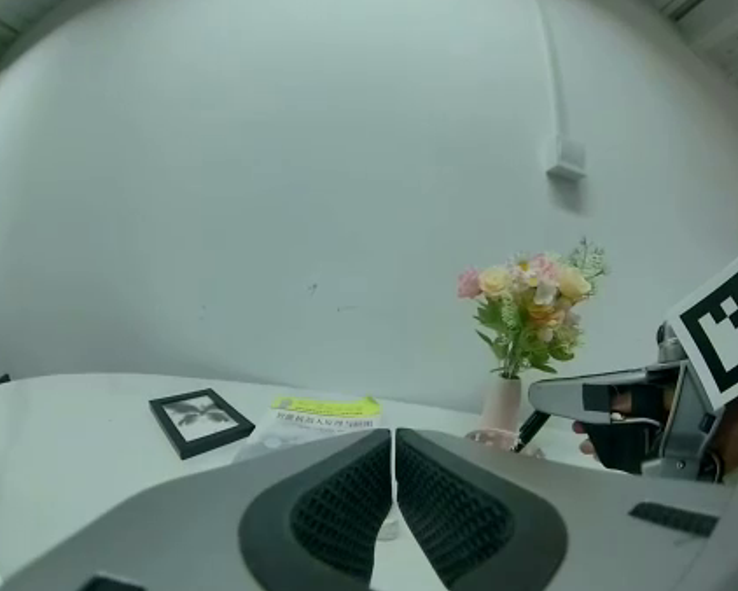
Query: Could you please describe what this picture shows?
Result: The picture shows a white table against a pale wall, with a framed picture, a book and a vase of flowers on it, seen past a gripper's dark fingertips while another gripper device is held at the right.
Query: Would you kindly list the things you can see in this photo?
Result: I can see a black picture frame, a book, a pink vase of flowers, a white table, a wall-mounted white box, gripper fingers, and a hand-held gripper with a black-and-white marker pattern.
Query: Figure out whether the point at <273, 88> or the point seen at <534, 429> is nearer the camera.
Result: the point seen at <534, 429>
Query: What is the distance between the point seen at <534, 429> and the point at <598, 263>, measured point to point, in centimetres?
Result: 23.4 centimetres
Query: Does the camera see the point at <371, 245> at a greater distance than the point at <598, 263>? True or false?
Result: true
